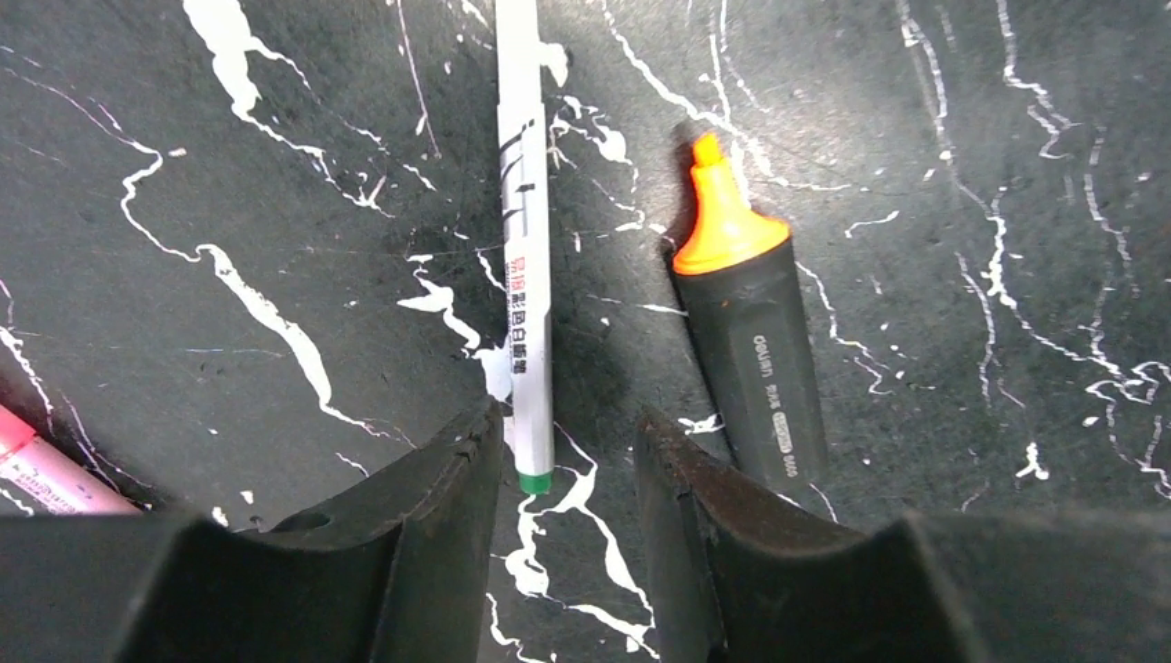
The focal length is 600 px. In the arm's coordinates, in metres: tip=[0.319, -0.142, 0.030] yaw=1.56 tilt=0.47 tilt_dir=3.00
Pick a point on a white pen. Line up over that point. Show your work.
White pen: at (522, 209)
Where the gripper would land: (562, 385)
Offset right in the picture ≈ -0.009 m
Offset up in the picture ≈ 0.049 m
Picture right, in the arm's axes = (cos(yaw), sin(yaw)) = (cos(1.56), sin(1.56)) = (0.011, 1.000)
Picture up, in the arm's axes = (-sin(yaw), cos(yaw)) = (-1.000, 0.011)
Move = offset right × picture right + offset up × picture up = -0.009 × (0.011, 1.000) + 0.049 × (-1.000, 0.011) = (-0.049, -0.008) m
Goal = tip + move = (0.319, -0.142) + (-0.049, -0.008) = (0.270, -0.150) m
Length of the move = √((-0.049)² + (-0.008)²) = 0.050 m
Already lined up (within 0.02 m)? 0.050 ≥ 0.02, so no
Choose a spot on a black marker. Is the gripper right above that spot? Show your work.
Black marker: at (753, 352)
Where the gripper would land: (562, 385)
Offset right in the picture ≈ 0.046 m
Offset up in the picture ≈ 0.015 m
Picture right, in the arm's axes = (cos(yaw), sin(yaw)) = (cos(1.56), sin(1.56)) = (0.011, 1.000)
Picture up, in the arm's axes = (-sin(yaw), cos(yaw)) = (-1.000, 0.011)
Move = offset right × picture right + offset up × picture up = 0.046 × (0.011, 1.000) + 0.015 × (-1.000, 0.011) = (-0.014, 0.046) m
Goal = tip + move = (0.319, -0.142) + (-0.014, 0.046) = (0.305, -0.096) m
Length of the move = √((-0.014)² + 0.046²) = 0.048 m
Lined up (within 0.02 m)? 0.048 ≥ 0.02, so no
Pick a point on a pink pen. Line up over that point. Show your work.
Pink pen: at (35, 468)
Where the gripper would land: (562, 385)
Offset right in the picture ≈ -0.135 m
Offset up in the picture ≈ -0.015 m
Picture right, in the arm's axes = (cos(yaw), sin(yaw)) = (cos(1.56), sin(1.56)) = (0.011, 1.000)
Picture up, in the arm's axes = (-sin(yaw), cos(yaw)) = (-1.000, 0.011)
Move = offset right × picture right + offset up × picture up = -0.135 × (0.011, 1.000) + (-0.015) × (-1.000, 0.011) = (0.014, -0.135) m
Goal = tip + move = (0.319, -0.142) + (0.014, -0.135) = (0.333, -0.277) m
Length of the move = √(0.014² + (-0.135)²) = 0.136 m
Already lined up (within 0.02 m)? 0.136 ≥ 0.02, so no
